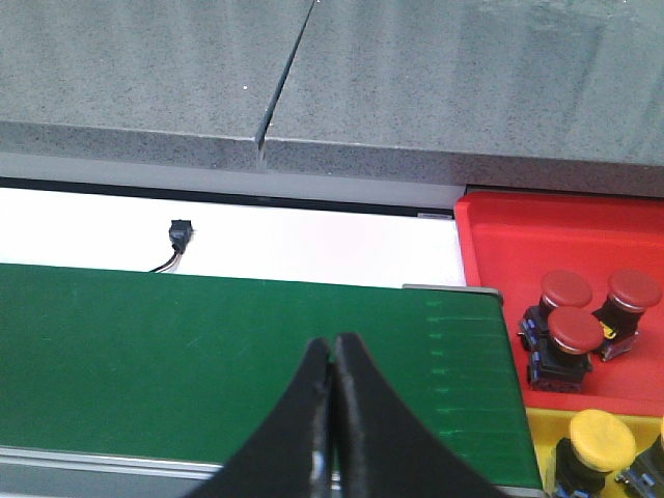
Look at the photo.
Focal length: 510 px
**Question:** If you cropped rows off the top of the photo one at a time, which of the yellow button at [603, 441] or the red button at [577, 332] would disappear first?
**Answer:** the red button

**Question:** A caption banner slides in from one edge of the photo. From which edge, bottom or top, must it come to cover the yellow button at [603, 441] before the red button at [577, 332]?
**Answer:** bottom

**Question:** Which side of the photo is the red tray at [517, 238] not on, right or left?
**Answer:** left

